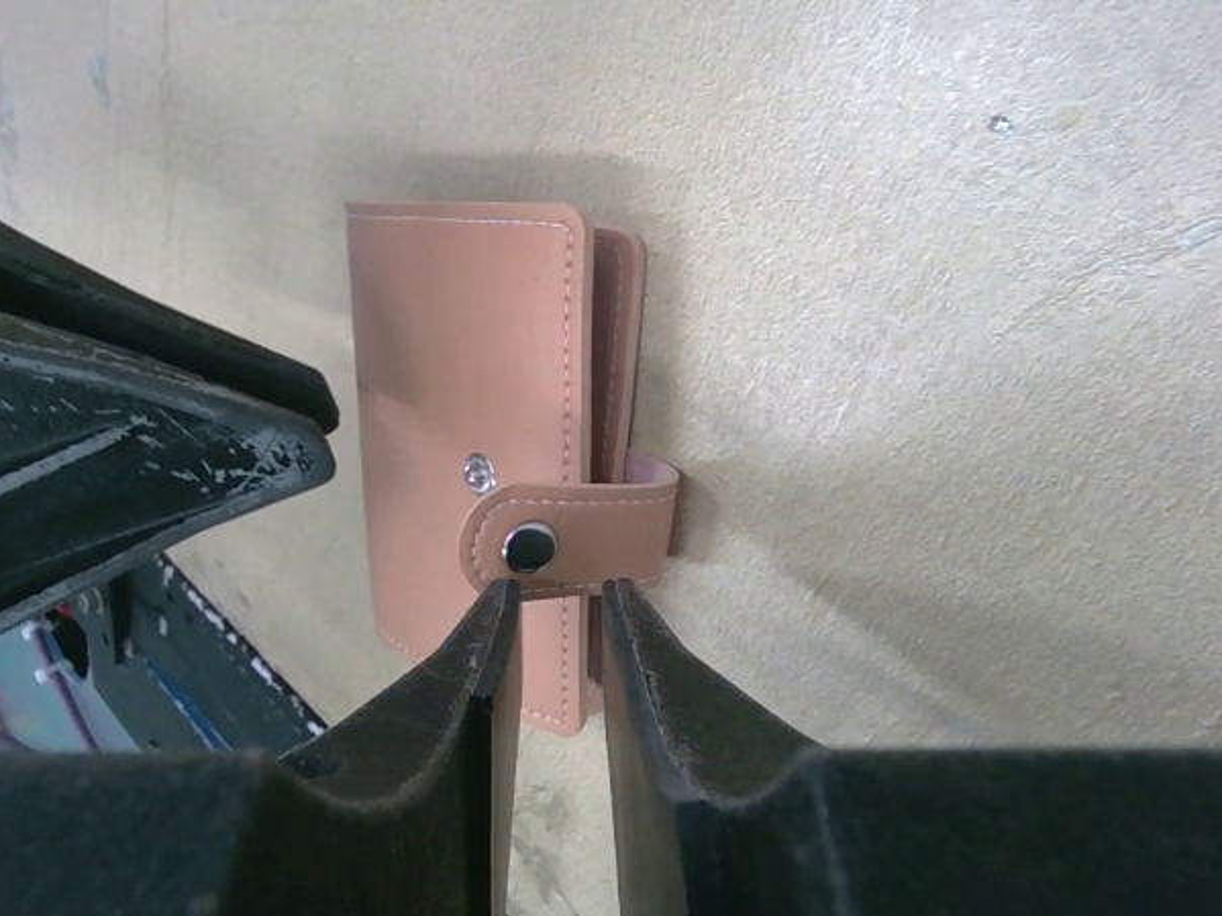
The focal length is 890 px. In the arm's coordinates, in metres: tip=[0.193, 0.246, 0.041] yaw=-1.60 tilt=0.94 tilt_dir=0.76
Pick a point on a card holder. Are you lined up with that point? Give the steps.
Card holder: at (513, 490)
Spot straight below the gripper: (663, 554)
Offset right in the picture ≈ -0.012 m
Offset up in the picture ≈ 0.016 m
Picture right, in the arm's axes = (cos(yaw), sin(yaw)) = (cos(-1.60), sin(-1.60)) = (-0.029, -1.000)
Picture up, in the arm's axes = (-sin(yaw), cos(yaw)) = (1.000, -0.029)
Move = offset right × picture right + offset up × picture up = -0.012 × (-0.029, -1.000) + 0.016 × (1.000, -0.029) = (0.016, 0.012) m
Target = tip + move = (0.193, 0.246) + (0.016, 0.012) = (0.209, 0.258) m
Distance to move = √(0.016² + 0.012²) = 0.02000 m
Lined up (within 0.02 m)? 0.02000 ≥ 0.02, so no
